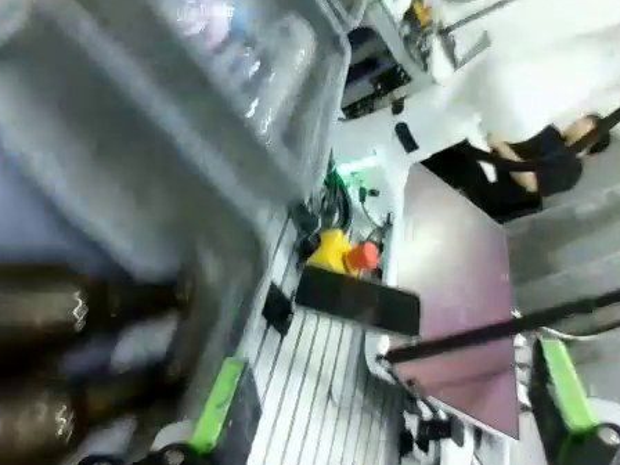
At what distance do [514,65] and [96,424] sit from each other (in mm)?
762

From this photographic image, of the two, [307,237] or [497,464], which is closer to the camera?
[307,237]

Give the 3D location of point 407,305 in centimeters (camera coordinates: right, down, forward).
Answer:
(12.3, 9.2, 62.1)

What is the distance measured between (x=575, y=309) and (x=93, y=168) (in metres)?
0.503

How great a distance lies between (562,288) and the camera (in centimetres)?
300.1

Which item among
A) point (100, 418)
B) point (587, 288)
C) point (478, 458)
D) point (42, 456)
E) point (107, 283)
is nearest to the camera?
point (42, 456)

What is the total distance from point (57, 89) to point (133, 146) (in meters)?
0.060

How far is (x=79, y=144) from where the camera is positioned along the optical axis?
290mm

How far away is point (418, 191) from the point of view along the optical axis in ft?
3.799

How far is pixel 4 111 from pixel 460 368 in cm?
80.7

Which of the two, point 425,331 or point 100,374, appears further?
point 425,331

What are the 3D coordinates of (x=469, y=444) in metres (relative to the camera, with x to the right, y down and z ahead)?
(0.280, 0.374, 0.797)

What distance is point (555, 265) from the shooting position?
311.1cm

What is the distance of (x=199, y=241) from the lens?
329 mm

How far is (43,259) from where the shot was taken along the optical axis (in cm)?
26.0

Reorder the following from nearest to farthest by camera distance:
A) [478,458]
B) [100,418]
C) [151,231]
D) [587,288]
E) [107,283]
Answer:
[100,418], [107,283], [151,231], [478,458], [587,288]

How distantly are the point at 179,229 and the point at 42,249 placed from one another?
95mm

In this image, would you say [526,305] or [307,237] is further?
[526,305]

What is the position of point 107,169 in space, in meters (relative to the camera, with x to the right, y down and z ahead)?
(-0.130, -0.040, 0.302)

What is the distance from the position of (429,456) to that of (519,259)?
2.886 m

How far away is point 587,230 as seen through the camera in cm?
307.8

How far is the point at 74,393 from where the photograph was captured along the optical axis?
207 millimetres

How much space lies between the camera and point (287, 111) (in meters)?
0.423
